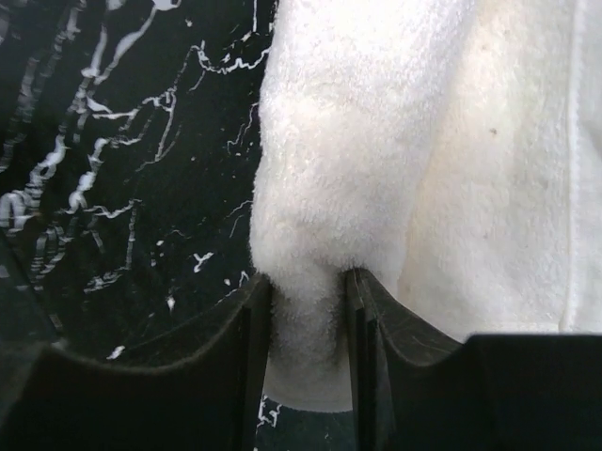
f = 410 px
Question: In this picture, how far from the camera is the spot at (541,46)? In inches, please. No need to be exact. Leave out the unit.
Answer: 5

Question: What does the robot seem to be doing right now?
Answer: It seems to be gripping a towel-like cloth, maybe to fold or move it.

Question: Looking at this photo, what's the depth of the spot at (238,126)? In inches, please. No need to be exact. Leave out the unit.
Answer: 8

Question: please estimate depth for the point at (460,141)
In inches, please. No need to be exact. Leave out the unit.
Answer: 6

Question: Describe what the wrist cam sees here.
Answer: Two black gripper fingers are at the bottom of the view, on either side of a bunched section of off-white fabric. More of the pale cloth lies flat on the right. The surface underneath is black with white marble-like veins.

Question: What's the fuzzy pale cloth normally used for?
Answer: drying or wiping things

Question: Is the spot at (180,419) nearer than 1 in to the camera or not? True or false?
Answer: False.

